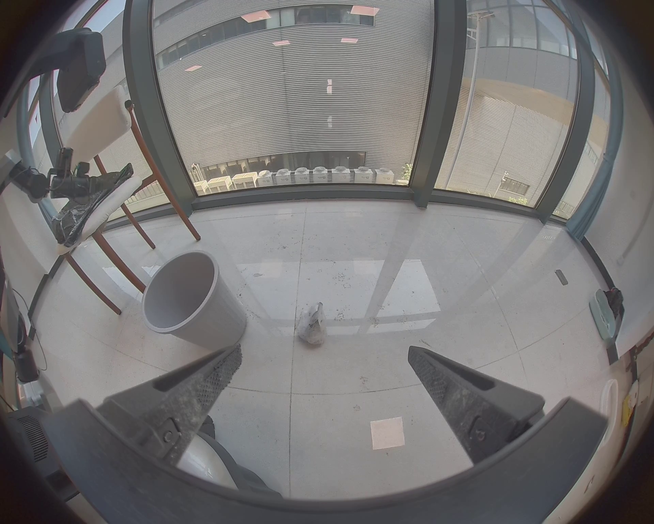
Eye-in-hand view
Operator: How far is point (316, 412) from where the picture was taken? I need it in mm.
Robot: 370 mm.
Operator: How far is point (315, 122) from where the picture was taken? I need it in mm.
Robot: 749 mm.
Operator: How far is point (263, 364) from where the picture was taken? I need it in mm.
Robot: 450 mm.
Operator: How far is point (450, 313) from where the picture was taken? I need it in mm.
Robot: 533 mm.
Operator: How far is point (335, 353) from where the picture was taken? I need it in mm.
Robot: 474 mm.
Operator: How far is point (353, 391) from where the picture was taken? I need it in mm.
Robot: 404 mm.
